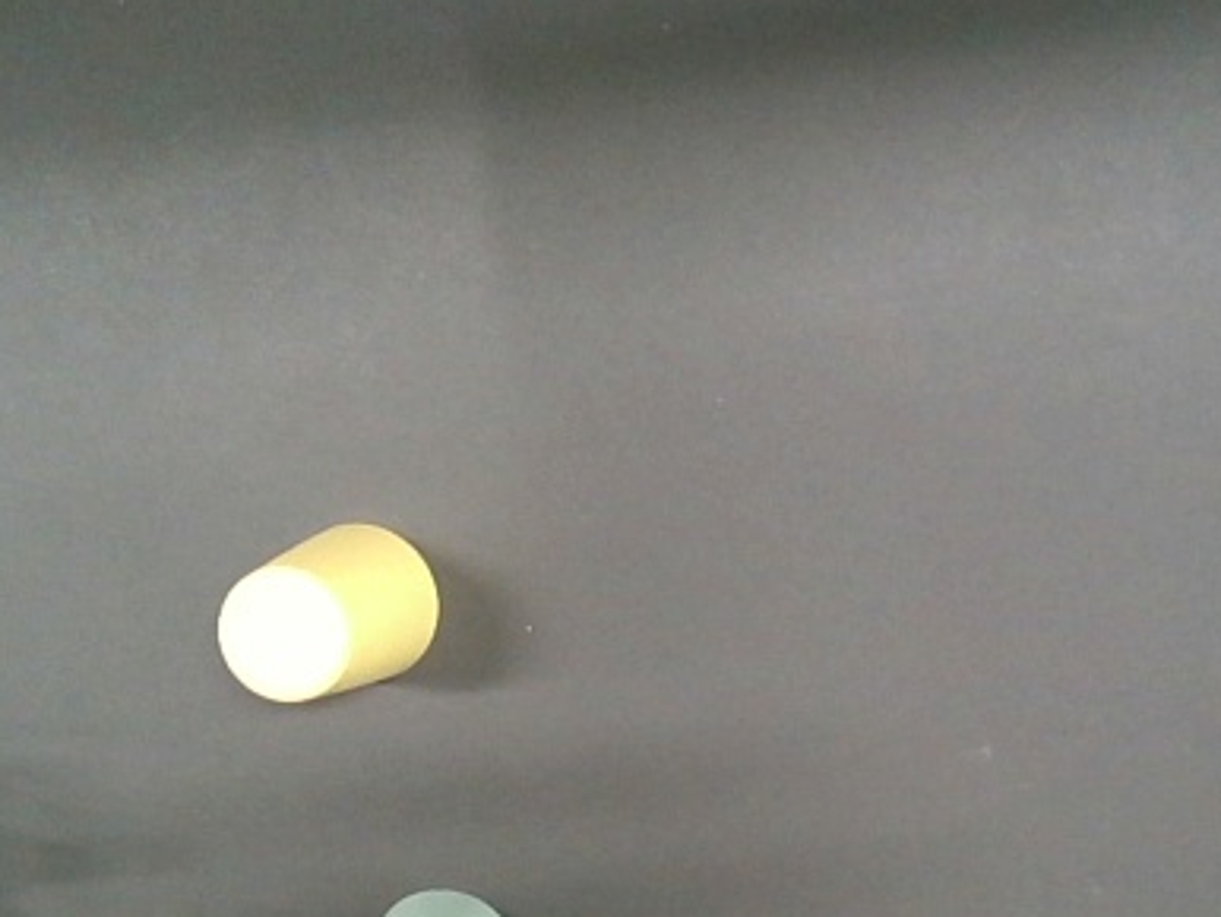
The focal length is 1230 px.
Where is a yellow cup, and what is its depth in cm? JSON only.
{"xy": [336, 615], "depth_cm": 50.1}
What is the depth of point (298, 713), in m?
0.596
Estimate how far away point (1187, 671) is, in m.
0.561
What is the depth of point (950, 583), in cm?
56.2
